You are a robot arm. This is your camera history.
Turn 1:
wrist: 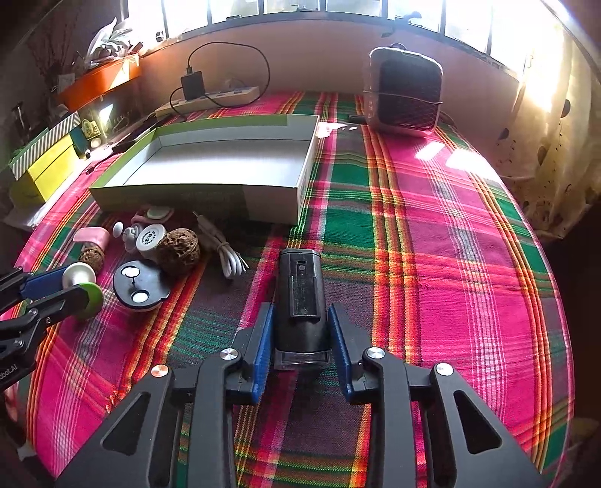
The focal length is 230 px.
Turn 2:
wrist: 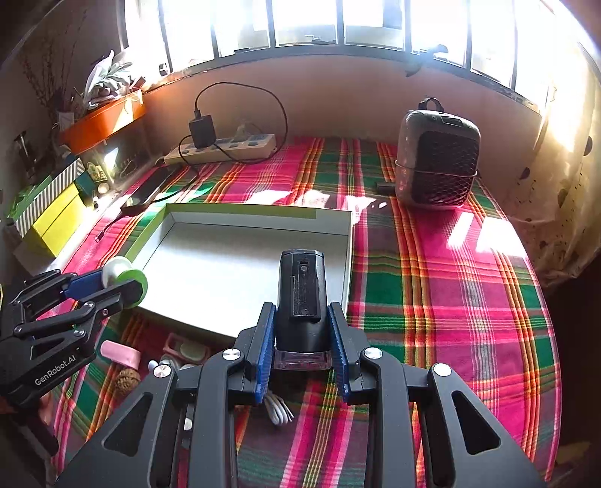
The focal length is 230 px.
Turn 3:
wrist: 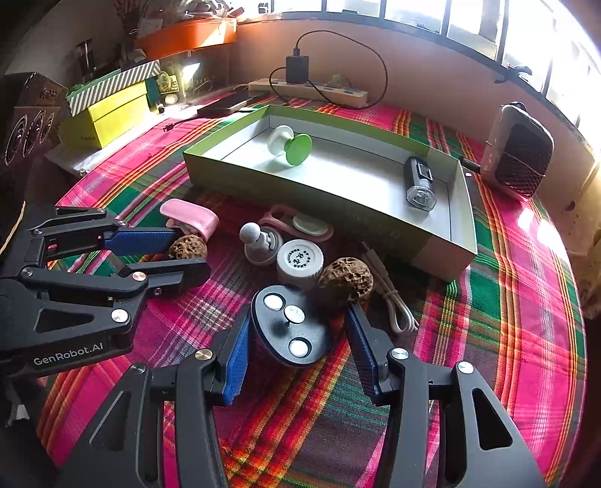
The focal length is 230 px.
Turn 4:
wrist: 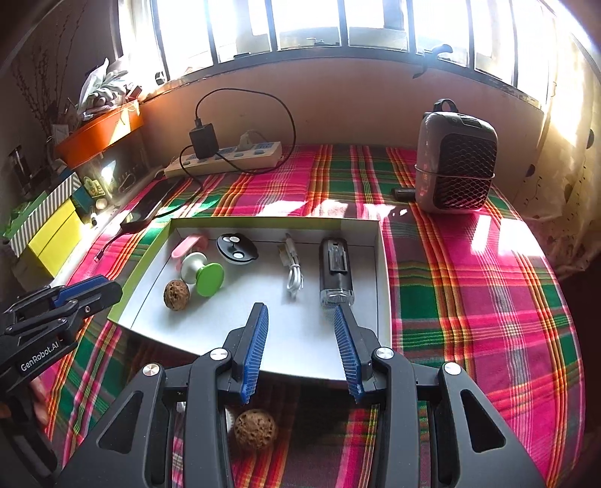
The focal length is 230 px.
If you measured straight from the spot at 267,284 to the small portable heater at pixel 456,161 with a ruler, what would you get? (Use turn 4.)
About 24.6 centimeters
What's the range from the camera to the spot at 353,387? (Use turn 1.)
About 6.6 centimeters
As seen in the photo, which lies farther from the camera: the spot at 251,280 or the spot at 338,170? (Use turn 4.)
The spot at 338,170
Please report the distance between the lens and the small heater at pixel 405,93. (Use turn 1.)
About 23.0 centimeters
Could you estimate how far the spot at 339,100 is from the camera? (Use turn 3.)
About 37.3 centimeters
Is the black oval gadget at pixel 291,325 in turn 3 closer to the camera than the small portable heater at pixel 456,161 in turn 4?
Yes
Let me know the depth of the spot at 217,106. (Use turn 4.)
About 42.7 centimeters
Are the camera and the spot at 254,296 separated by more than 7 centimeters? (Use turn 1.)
Yes
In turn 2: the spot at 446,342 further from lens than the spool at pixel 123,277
Yes
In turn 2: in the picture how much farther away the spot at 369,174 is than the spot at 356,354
About 27.5 centimeters
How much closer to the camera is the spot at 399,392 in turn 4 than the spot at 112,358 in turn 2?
8.8 centimeters
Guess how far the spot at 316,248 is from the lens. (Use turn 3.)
About 13.5 centimeters
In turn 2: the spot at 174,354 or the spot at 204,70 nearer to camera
The spot at 174,354
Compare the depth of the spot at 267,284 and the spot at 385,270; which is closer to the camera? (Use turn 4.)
The spot at 385,270
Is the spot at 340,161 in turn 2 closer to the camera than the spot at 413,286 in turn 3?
No
